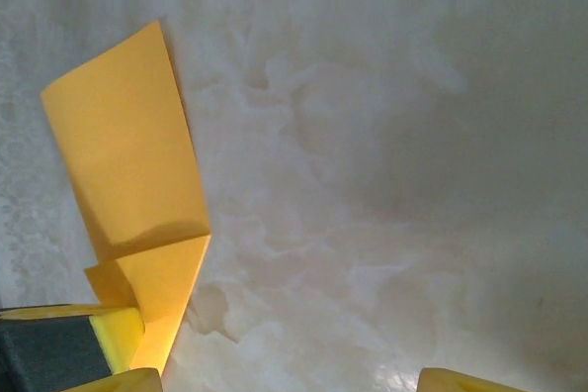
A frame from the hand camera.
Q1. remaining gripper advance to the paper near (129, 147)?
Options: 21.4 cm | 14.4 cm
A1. 14.4 cm

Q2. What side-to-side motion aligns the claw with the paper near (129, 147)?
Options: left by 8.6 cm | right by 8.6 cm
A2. left by 8.6 cm

